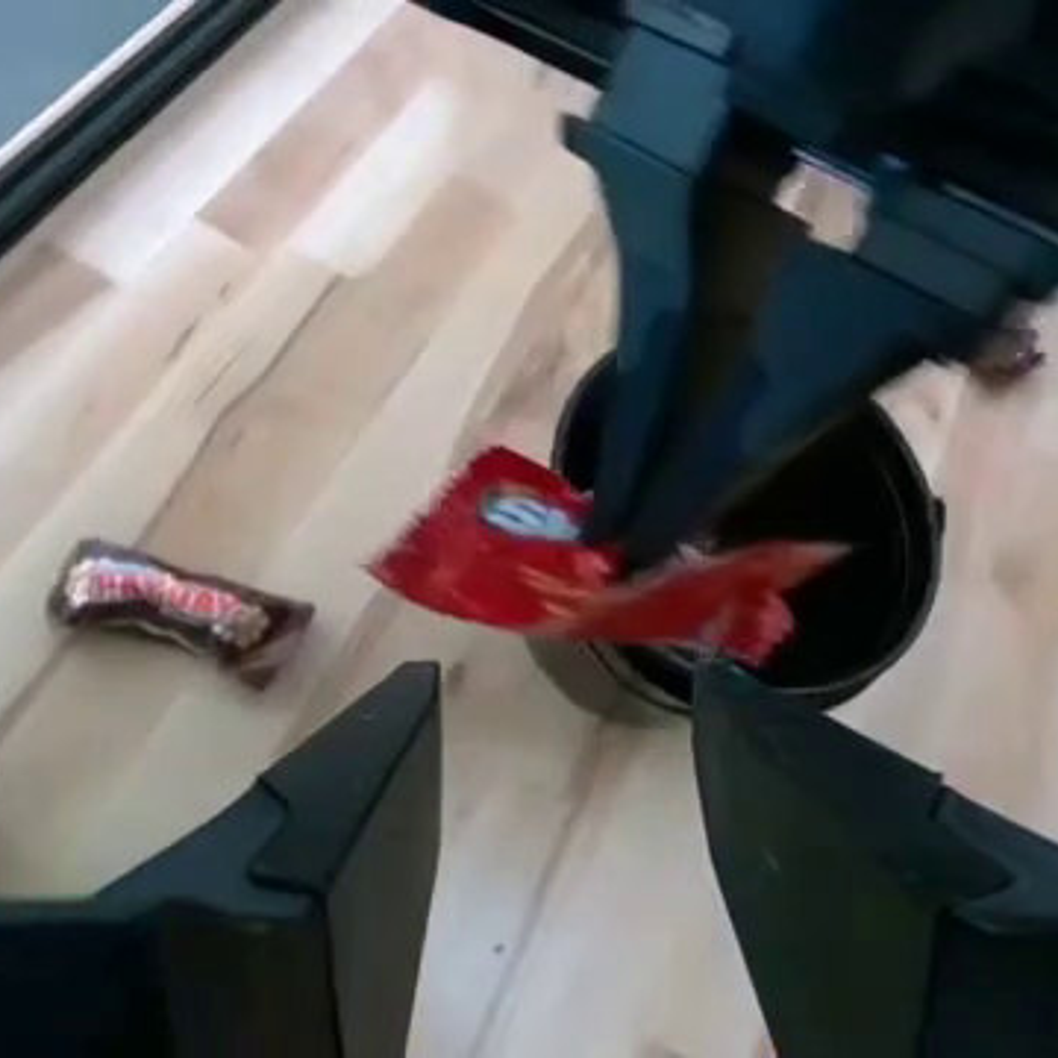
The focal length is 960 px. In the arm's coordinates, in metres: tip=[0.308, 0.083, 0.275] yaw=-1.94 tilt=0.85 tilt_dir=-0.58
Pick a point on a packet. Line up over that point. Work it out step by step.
Packet: at (598, 577)
Spot straight below the gripper: (345, 928)
Gap right in the picture ≈ 0.021 m
Gap up in the picture ≈ 0.039 m
Picture right, in the arm's axes = (cos(yaw), sin(yaw)) = (cos(-1.94), sin(-1.94)) = (-0.361, -0.933)
Picture up, in the arm's axes = (-sin(yaw), cos(yaw)) = (0.933, -0.361)
Move = gap right × picture right + gap up × picture up = 0.021 × (-0.361, -0.933) + 0.039 × (0.933, -0.361) = (0.029, -0.034) m
Goal = tip + move = (0.308, 0.083) + (0.029, -0.034) = (0.337, 0.049) m
Distance to move = √(0.029² + (-0.034)²) = 0.045 m
Lined up before the move (within 0.02 m)? 0.045 ≥ 0.02, so no
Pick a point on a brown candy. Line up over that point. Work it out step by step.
Brown candy: at (174, 601)
Spot straight below the gripper: (345, 928)
Gap right in the picture ≈ -0.075 m
Gap up in the picture ≈ 0.113 m
Picture right, in the arm's axes = (cos(yaw), sin(yaw)) = (cos(-1.94), sin(-1.94)) = (-0.361, -0.933)
Picture up, in the arm's axes = (-sin(yaw), cos(yaw)) = (0.933, -0.361)
Move = gap right × picture right + gap up × picture up = -0.075 × (-0.361, -0.933) + 0.113 × (0.933, -0.361) = (0.133, 0.029) m
Goal = tip + move = (0.308, 0.083) + (0.133, 0.029) = (0.441, 0.112) m
Distance to move = √(0.133² + 0.029²) = 0.136 m
Lined up before the move (within 0.02 m)? 0.136 ≥ 0.02, so no
